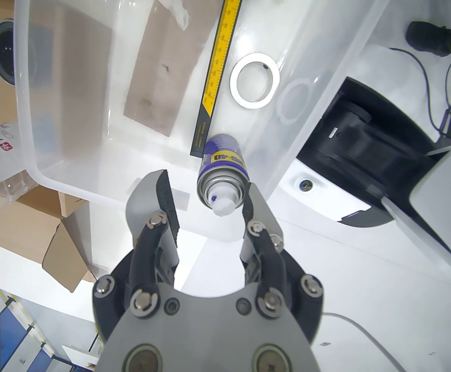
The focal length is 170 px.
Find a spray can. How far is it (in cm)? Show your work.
Position in the image: (223, 178)
Endpoints: (199, 170), (248, 180)
Apparent size = √((248 − 199)² + (180 − 170)²) = 50 px
Physical size ≈ 3.9 cm
Depth = focal length × physical size ÷ apparent size = 170 × 3.9 ÷ 50 = 13.3 cm
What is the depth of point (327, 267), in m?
1.348
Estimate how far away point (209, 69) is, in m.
0.166
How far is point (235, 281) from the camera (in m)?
1.143
